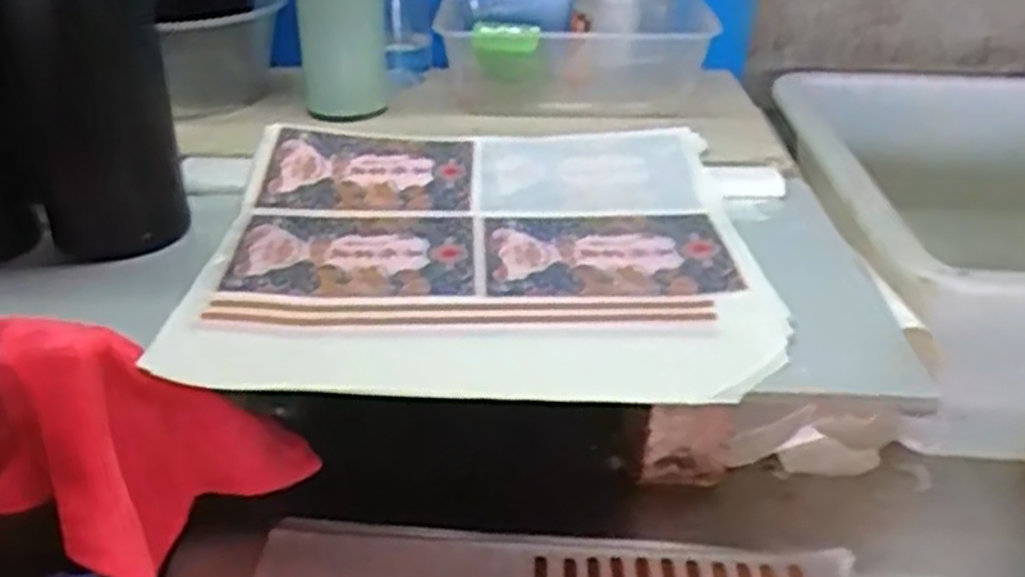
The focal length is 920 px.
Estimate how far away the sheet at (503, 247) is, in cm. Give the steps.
Edge pixels: (160, 327), (791, 335)
True size ≈ 36.9 cm
Size in pixels = √((791 - 160)² + (335 - 327)²) = 631 px
Distance from the camera = focal length · true size / size in pixels = 920 · 36.9 / 631 = 53.8 cm
